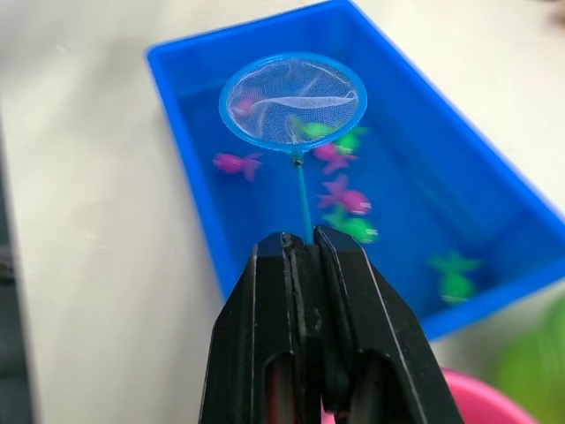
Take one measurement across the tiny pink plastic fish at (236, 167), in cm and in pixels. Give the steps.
Actual size ≈ 3.2 cm
Edge pixels: (217, 167), (258, 167)
Size in the image = 258 - 217 = 41 px
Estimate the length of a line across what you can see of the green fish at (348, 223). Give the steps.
Actual size ≈ 3.5 cm
Edge pixels: (333, 214), (375, 239)
Size in the image = sqrt((375 - 333)^2 + (239 - 214)^2) = 49 px
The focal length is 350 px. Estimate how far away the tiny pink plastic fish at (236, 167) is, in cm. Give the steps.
Depth = focal length * actual size / size in the image = 350 * 3.2 / 41 = 27.3 cm
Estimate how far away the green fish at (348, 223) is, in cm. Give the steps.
Depth = focal length * actual size / size in the image = 350 * 3.5 / 49 = 25.0 cm
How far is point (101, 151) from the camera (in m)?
0.311
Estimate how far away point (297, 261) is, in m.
0.072
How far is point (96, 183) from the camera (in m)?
0.294
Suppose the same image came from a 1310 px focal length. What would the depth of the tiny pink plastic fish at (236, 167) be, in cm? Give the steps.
Depth = focal length * actual size / size in the image = 1310 * 3.2 / 41 = 102.2 cm
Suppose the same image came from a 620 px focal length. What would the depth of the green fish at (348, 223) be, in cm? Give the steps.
Depth = focal length * actual size / size in the image = 620 * 3.5 / 49 = 44.3 cm
